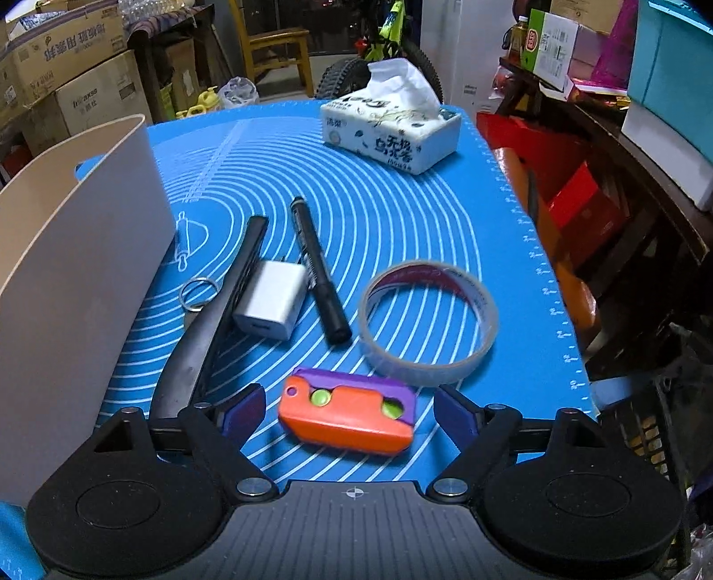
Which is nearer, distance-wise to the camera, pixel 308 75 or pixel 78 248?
pixel 78 248

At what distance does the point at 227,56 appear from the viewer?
149.4 centimetres

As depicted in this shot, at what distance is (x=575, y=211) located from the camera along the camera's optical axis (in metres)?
0.593

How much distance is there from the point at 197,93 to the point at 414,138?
1.604 m

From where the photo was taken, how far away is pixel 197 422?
8.1 centimetres

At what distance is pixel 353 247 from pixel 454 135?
19.5cm

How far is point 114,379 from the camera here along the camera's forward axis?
189mm

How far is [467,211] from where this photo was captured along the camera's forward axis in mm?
281

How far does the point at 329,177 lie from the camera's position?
0.316 metres

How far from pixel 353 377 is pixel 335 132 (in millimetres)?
287

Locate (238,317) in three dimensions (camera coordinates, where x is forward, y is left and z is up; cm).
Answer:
(19.7, 7.3, -0.2)

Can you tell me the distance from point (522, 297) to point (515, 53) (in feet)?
3.532

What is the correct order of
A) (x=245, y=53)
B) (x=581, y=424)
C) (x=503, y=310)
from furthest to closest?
(x=245, y=53) > (x=503, y=310) > (x=581, y=424)

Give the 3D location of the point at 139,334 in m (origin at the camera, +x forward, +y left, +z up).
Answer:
(0.211, 0.163, -0.015)

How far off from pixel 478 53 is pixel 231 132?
1.117 m

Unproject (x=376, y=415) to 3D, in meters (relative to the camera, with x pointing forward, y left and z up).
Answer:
(0.160, -0.010, -0.050)

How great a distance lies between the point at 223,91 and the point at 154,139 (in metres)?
1.336

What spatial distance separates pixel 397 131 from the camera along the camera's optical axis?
285 mm

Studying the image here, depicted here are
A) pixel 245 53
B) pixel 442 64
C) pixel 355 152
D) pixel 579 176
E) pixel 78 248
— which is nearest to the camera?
pixel 78 248

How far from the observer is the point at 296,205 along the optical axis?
0.266m

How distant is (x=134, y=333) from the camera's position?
0.693ft

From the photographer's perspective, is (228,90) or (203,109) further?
(228,90)

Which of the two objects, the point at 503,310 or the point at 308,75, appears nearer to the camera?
the point at 503,310
